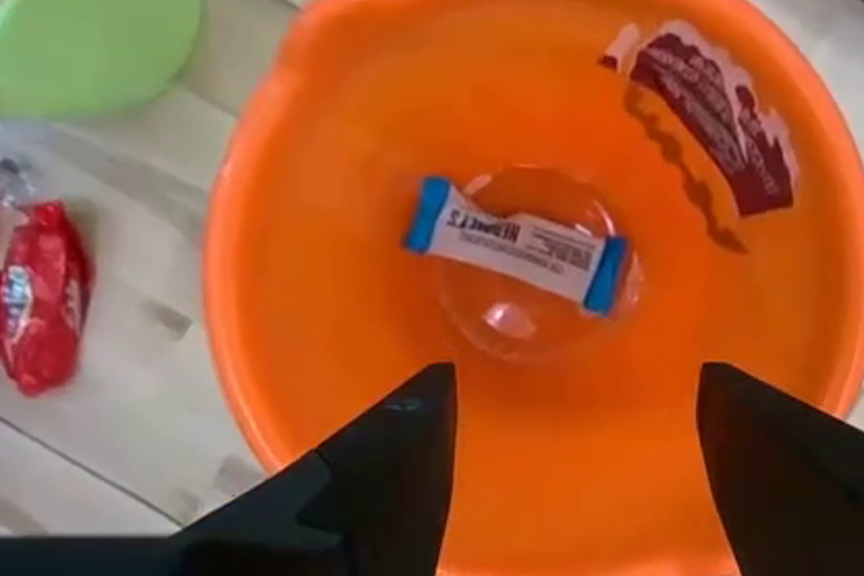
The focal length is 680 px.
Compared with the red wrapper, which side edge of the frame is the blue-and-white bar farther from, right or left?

Right.

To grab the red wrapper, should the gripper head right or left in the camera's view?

Right.

